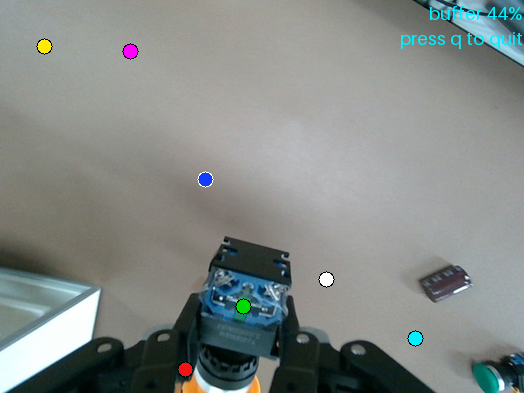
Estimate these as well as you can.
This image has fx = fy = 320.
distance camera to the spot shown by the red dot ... 0.12 metres
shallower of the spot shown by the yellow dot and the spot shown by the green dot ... The spot shown by the green dot
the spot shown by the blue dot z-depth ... 0.41 metres
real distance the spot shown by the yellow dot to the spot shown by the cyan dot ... 0.62 metres
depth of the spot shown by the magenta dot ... 0.40 metres
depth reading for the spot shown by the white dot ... 0.42 metres
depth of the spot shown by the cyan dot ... 0.43 metres
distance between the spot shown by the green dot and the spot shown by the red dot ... 0.03 metres
